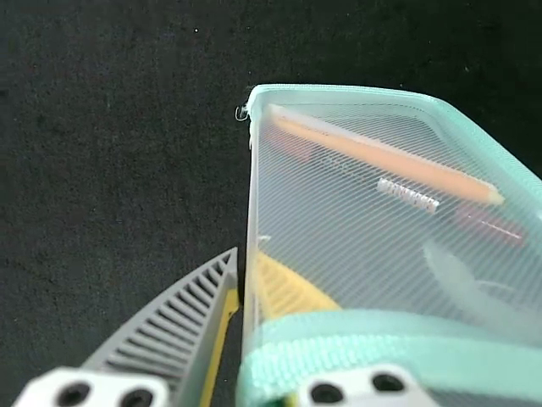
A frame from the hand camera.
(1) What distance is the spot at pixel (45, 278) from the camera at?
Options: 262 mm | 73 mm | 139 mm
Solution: 262 mm
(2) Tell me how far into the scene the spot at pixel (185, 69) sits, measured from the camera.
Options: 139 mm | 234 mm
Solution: 234 mm
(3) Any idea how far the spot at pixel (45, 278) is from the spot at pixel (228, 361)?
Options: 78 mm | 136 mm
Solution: 136 mm
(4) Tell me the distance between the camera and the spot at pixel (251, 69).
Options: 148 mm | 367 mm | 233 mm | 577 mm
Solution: 233 mm
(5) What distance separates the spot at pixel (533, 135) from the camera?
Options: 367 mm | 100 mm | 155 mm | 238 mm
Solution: 238 mm
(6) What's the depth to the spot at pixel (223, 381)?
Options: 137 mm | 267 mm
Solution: 267 mm
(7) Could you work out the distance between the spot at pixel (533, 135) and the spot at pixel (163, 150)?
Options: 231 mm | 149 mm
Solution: 231 mm
